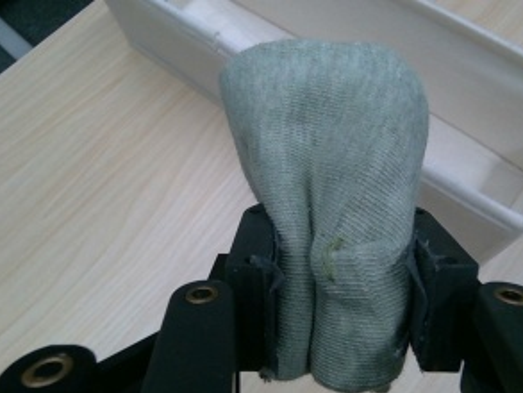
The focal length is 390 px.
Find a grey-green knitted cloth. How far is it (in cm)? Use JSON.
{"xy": [327, 188], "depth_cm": 8.7}
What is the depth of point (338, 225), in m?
0.084
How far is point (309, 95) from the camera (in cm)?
8.7
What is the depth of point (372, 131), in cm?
8.4
